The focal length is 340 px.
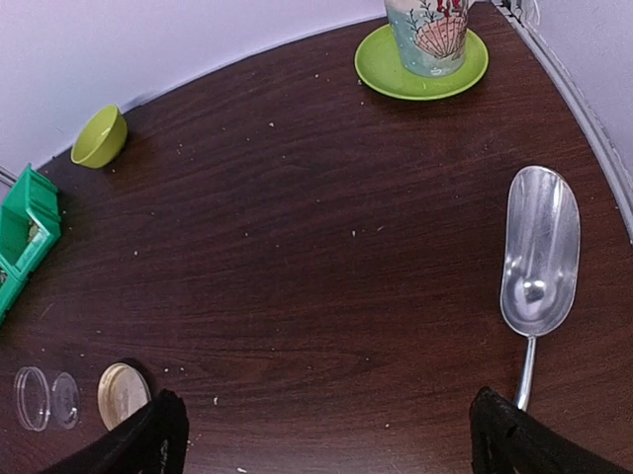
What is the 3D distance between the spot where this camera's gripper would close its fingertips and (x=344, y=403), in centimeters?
16.5

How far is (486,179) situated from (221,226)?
0.856ft

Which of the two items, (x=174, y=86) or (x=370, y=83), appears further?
(x=174, y=86)

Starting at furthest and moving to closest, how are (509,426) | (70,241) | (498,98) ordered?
1. (70,241)
2. (498,98)
3. (509,426)

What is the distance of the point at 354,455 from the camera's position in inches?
8.59

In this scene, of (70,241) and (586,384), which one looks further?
(70,241)

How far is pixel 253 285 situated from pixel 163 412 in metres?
0.219

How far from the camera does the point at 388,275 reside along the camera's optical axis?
26.6 cm

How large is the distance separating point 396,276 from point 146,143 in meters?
0.406

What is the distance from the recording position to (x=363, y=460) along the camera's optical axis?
215 mm

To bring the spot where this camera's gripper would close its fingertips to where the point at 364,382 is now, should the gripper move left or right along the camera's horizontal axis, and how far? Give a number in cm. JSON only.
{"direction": "right", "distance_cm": 3.1}

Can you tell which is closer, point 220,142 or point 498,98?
point 498,98

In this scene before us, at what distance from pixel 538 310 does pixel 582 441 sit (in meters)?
0.117

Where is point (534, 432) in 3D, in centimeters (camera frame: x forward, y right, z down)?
(6.0, 5.2, 4.8)

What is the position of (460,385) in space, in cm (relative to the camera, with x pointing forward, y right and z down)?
(21.7, 10.3, 11.2)

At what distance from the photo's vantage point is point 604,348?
0.186 meters

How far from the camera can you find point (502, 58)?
1.025ft

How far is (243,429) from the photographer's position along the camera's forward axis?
0.822 ft

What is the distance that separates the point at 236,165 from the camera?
36.3 cm

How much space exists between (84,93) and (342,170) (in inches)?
20.57

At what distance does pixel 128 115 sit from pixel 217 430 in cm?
52.6

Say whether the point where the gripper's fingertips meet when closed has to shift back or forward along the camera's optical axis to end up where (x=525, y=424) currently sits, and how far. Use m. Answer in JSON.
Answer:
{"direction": "back", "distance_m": 0.028}

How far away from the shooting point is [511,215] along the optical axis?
19.5cm

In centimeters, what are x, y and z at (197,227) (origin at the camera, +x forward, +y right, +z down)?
(34.7, -13.4, -0.8)

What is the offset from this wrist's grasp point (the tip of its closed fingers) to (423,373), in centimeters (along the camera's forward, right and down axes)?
(13.7, 7.5, 4.9)

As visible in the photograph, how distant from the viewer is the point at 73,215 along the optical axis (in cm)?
44.9

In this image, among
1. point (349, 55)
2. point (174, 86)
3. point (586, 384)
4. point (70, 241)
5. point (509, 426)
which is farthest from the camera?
point (174, 86)
